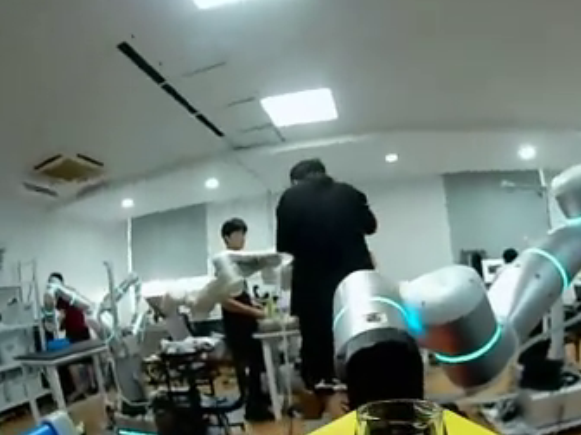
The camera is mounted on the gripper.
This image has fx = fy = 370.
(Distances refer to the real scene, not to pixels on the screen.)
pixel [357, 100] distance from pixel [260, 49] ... 1.16 metres
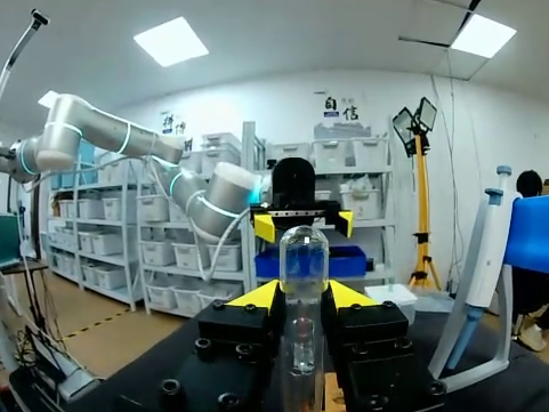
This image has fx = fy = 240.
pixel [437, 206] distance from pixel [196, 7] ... 2.91 metres
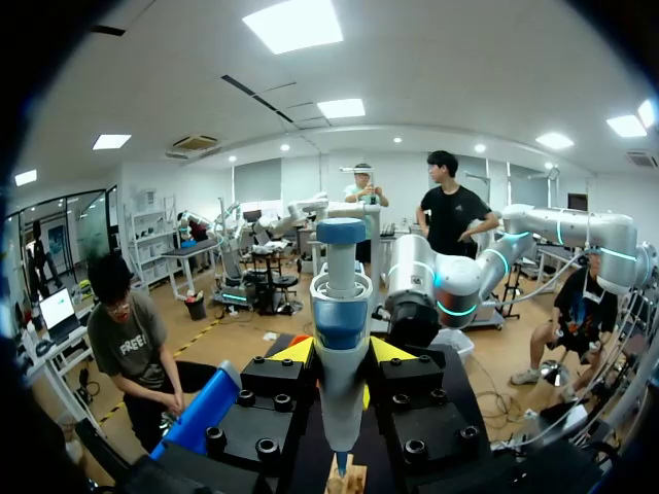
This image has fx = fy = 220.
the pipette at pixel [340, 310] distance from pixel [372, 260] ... 2.45 metres
